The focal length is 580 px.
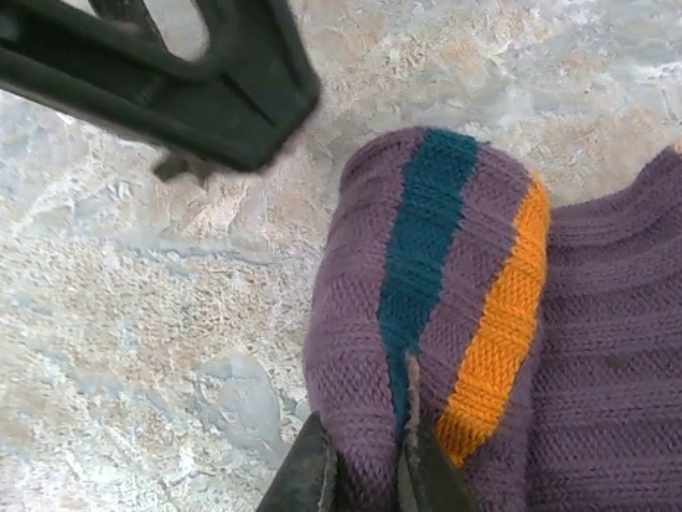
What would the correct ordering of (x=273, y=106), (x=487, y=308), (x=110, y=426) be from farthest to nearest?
1. (x=110, y=426)
2. (x=487, y=308)
3. (x=273, y=106)

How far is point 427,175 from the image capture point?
0.317ft

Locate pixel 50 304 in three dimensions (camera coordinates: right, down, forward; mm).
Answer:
(-70, 12, 141)

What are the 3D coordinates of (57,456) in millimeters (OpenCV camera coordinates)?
(-60, 42, 123)

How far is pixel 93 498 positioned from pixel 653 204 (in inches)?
4.96

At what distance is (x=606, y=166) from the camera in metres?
0.134

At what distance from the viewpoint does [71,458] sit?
0.123m

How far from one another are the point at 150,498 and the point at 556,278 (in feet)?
0.301

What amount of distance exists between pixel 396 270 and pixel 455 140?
27 mm

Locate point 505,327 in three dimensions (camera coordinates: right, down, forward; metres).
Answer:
(0.027, 0.012, 0.093)

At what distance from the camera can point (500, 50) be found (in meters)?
0.156

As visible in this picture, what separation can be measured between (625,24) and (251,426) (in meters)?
0.143

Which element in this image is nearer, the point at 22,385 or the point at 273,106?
the point at 273,106

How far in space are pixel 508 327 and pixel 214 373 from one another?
65mm

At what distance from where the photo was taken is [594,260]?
0.365 feet

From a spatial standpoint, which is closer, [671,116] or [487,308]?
[487,308]

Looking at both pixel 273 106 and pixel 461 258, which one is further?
pixel 461 258

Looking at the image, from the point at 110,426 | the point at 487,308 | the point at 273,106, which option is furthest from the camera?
the point at 110,426

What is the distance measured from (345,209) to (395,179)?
0.010 metres

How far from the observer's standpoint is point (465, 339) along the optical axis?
0.091 m

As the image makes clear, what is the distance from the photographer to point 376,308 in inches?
3.43

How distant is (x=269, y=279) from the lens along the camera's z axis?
0.441 feet

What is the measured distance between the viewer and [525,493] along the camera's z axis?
96mm
